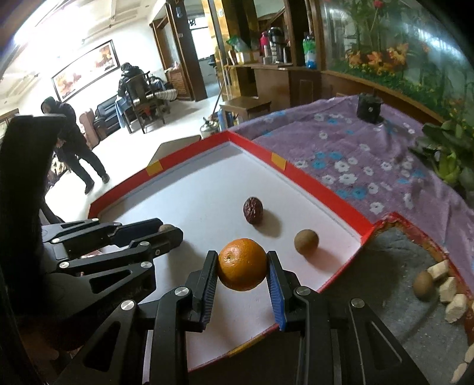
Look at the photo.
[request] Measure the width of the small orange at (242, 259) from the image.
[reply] 29 millimetres.
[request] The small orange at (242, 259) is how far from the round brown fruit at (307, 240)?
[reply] 62 millimetres.
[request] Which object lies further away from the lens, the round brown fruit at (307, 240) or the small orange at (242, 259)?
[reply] The round brown fruit.
